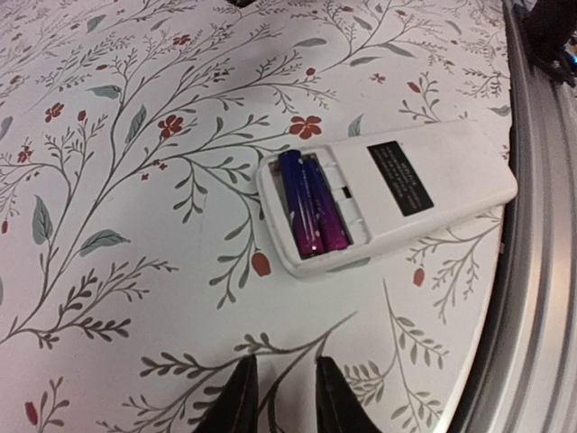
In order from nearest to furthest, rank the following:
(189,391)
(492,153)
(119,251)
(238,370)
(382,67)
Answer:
(238,370) < (189,391) < (119,251) < (492,153) < (382,67)

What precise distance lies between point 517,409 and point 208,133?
213mm

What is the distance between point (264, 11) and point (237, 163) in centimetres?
15.7

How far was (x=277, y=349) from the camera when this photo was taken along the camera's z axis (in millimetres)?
111

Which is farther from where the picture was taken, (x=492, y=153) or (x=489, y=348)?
(x=492, y=153)

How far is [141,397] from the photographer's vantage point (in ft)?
0.321

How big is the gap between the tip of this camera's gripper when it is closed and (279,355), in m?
0.017

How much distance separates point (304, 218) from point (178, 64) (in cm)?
14.1

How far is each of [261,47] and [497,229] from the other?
0.187 meters

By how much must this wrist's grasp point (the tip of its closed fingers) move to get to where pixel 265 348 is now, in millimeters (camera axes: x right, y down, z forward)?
(-8, 1, 18)

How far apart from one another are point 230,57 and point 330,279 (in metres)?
0.154

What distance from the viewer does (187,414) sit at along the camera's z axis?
0.097m

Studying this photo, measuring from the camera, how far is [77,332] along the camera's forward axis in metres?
0.106

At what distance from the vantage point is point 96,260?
4.77 inches

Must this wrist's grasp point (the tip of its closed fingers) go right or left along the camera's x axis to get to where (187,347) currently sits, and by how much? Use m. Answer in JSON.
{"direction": "left", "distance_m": 0.039}

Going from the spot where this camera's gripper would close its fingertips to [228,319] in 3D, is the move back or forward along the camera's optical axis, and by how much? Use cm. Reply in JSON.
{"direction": "forward", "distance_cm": 2.2}

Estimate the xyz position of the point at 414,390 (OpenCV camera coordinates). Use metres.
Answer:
(0.053, 0.073, 0.105)

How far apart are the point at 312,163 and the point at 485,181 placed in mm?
92

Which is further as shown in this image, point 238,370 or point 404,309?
point 404,309

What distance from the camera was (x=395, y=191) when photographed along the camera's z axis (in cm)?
12.8

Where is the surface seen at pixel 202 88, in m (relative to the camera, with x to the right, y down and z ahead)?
(-0.050, -0.074, 0.170)

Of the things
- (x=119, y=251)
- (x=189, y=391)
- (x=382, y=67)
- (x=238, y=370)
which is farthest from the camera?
(x=382, y=67)

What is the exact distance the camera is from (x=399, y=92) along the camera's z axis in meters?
0.179

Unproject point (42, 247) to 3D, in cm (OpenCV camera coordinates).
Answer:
(-12.2, 1.8, 12.1)

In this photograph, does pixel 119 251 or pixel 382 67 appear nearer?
pixel 119 251

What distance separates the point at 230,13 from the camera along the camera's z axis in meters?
0.212

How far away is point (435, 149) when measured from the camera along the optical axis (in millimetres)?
143
